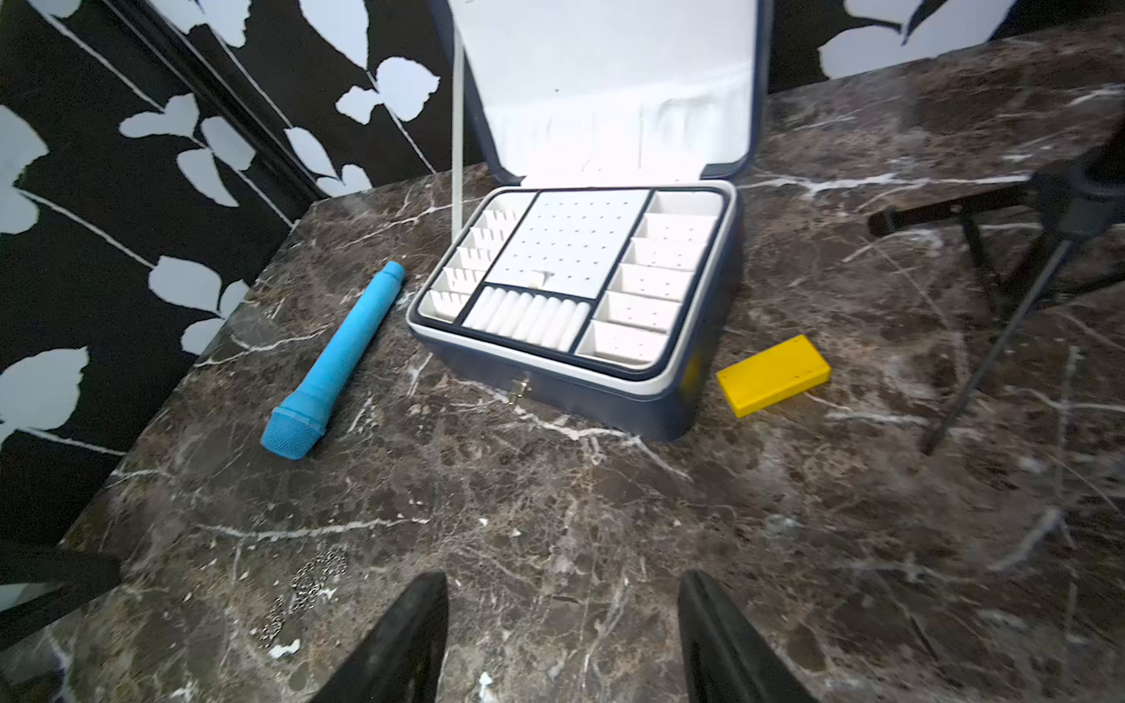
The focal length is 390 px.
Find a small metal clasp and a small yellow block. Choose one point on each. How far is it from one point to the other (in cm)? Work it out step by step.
Small metal clasp: pixel (521, 386), depth ≈ 29.1 cm
Small yellow block: pixel (791, 367), depth ≈ 24.5 cm
Offset in the image plane ≈ 17.3 cm
Depth offset = 29.1 − 24.5 = 4.6 cm
Total distance = √(offset in the image plane² + depth offset²) = √(17.3² + 4.6²) = 17.9 cm
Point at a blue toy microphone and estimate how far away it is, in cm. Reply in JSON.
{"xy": [299, 420], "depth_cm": 36.7}
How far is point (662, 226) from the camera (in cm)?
27.7
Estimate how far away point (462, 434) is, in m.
0.34
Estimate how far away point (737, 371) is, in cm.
25.8
